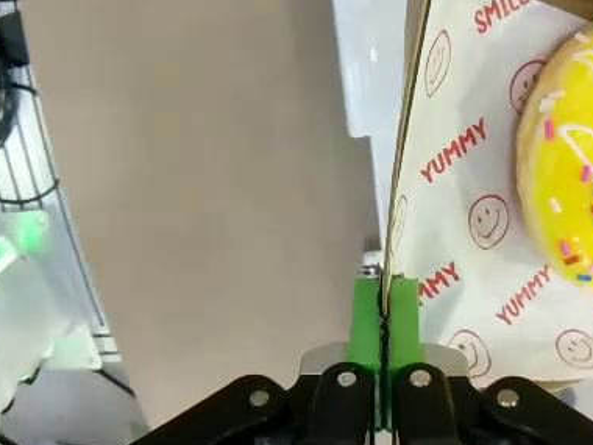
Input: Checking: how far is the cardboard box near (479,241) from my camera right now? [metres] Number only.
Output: 0.156
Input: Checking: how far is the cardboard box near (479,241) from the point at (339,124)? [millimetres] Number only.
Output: 283
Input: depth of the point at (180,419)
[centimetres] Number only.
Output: 10.1
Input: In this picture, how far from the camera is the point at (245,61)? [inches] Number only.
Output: 16.2
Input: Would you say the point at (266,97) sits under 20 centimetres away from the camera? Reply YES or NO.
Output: NO
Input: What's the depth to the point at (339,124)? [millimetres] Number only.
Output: 428
